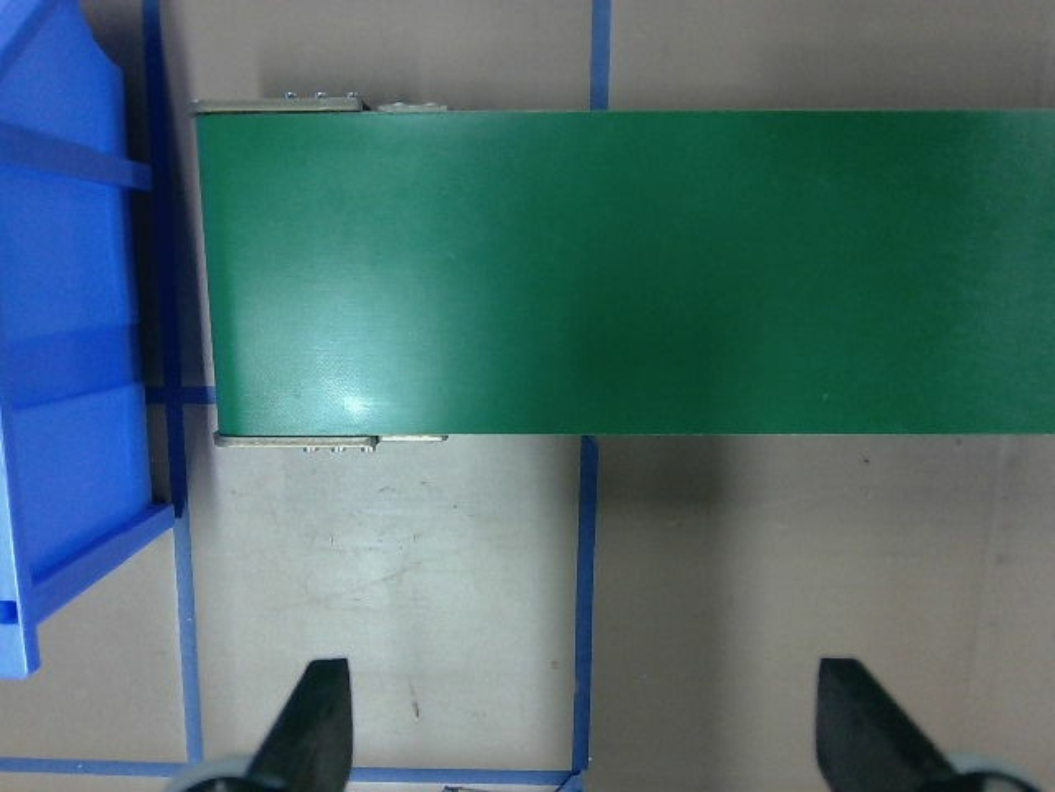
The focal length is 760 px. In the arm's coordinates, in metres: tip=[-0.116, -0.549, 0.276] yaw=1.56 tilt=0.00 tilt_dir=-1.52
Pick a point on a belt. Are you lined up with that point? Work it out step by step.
Belt: pixel (627, 273)
Going straight down, the gripper lands at: (558, 443)
Error right in the picture ≈ 0.032 m
Error up in the picture ≈ 0.092 m
Picture right, in the arm's axes = (cos(yaw), sin(yaw)) = (cos(1.56), sin(1.56)) = (0.011, 1.000)
Picture up, in the arm's axes = (-sin(yaw), cos(yaw)) = (-1.000, 0.011)
Move = error right × picture right + error up × picture up = 0.032 × (0.011, 1.000) + 0.092 × (-1.000, 0.011) = (-0.092, 0.033) m
Goal = tip + move = (-0.116, -0.549) + (-0.092, 0.033) = (-0.208, -0.516) m
Length of the move = √((-0.092)² + 0.033²) = 0.098 m
Lined up (within 0.02 m)? 0.098 ≥ 0.02, so no
